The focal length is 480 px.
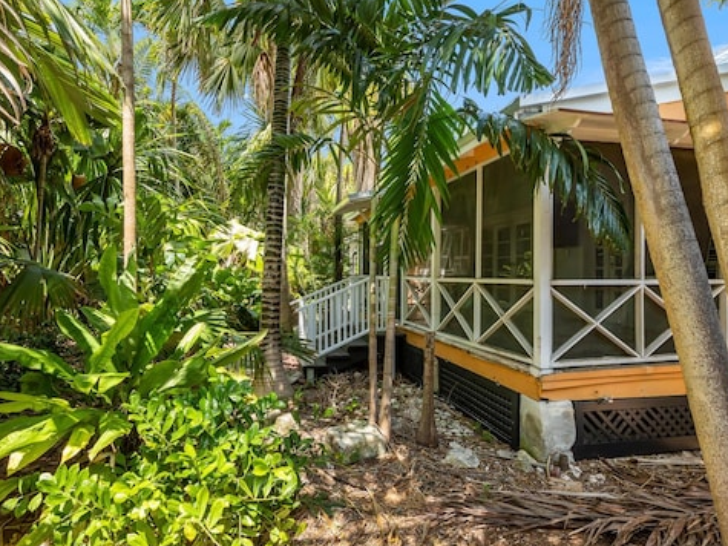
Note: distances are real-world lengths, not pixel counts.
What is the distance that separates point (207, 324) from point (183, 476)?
3.98 feet

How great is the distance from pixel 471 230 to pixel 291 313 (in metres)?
3.00

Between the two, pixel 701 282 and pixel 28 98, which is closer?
pixel 701 282

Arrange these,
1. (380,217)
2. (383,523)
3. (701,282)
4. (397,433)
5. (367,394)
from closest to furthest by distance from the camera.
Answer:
(701,282) < (383,523) < (380,217) < (397,433) < (367,394)

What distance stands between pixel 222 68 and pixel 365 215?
12.8 ft

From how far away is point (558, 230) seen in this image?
15.2 feet

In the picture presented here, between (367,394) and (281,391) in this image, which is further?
(367,394)

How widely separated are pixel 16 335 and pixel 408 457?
4142 millimetres

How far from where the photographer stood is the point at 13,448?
6.73ft

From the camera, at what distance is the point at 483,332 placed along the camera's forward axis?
5552 mm

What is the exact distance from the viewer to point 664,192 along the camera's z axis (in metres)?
2.13

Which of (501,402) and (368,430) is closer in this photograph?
(368,430)

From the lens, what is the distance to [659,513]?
2.81 metres

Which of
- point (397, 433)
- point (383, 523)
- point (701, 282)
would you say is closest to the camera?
point (701, 282)

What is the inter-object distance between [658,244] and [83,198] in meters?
4.09

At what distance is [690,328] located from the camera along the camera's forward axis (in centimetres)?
210

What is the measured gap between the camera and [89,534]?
2.03m

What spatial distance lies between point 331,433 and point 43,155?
10.3 ft

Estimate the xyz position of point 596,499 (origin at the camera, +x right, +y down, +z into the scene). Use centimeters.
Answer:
(148, 144, 307)

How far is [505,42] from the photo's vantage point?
349 centimetres

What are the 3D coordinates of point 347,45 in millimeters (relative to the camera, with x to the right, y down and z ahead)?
(-136, -1790, 3729)

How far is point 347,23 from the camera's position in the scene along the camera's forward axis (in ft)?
12.4

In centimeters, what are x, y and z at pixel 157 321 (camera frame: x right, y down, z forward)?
(-121, 28, 274)
